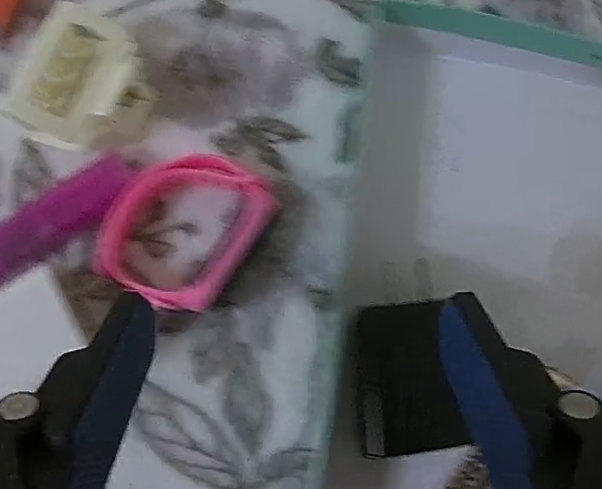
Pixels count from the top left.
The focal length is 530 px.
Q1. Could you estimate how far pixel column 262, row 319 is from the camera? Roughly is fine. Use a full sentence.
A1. Pixel column 262, row 319 sits 0.19 meters from the camera.

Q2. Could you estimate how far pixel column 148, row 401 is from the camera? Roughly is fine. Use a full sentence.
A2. Pixel column 148, row 401 sits 0.19 meters from the camera.

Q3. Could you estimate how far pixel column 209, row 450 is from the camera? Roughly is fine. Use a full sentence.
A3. Pixel column 209, row 450 sits 0.19 meters from the camera.

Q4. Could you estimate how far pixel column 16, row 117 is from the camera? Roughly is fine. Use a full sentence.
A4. Pixel column 16, row 117 sits 0.17 meters from the camera.

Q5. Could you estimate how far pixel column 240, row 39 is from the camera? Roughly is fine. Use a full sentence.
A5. Pixel column 240, row 39 sits 0.21 meters from the camera.

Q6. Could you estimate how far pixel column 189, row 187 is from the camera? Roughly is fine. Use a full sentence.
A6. Pixel column 189, row 187 sits 0.20 meters from the camera.

